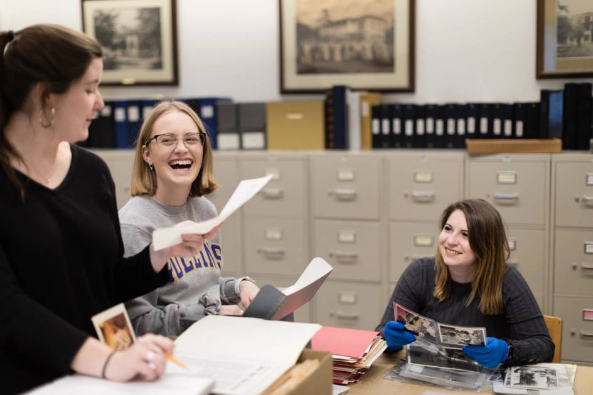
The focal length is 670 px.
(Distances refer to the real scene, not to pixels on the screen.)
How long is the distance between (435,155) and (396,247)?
583mm

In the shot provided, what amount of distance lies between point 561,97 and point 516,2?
700mm

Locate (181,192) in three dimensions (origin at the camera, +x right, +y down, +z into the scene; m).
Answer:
(-0.34, -0.02, 1.98)

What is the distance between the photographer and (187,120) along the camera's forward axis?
2.02 m

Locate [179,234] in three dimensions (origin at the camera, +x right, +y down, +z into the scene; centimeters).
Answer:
(-24, 7, 135)

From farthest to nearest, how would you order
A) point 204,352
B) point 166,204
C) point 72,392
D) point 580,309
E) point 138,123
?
point 138,123
point 580,309
point 166,204
point 204,352
point 72,392

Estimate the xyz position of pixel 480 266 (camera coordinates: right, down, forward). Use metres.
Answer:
(0.62, 0.23, 2.25)

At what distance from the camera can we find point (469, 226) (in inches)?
89.4

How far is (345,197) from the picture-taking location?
3.94 m

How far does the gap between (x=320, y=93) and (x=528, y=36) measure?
4.40 feet

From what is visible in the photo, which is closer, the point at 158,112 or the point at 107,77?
the point at 158,112

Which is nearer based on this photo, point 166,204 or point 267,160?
point 166,204

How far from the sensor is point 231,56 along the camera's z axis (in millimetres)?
4617

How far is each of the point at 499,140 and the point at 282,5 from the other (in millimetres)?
1712

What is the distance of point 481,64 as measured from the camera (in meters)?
4.11

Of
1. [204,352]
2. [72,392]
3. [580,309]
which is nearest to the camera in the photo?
[72,392]

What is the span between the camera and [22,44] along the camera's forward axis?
4.08ft

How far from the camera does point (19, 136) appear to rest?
4.24 ft

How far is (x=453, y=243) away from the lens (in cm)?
226

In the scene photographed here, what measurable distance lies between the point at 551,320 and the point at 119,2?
373cm

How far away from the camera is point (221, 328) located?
54.8 inches

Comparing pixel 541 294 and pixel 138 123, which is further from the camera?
pixel 138 123

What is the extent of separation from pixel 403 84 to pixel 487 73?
0.51 meters
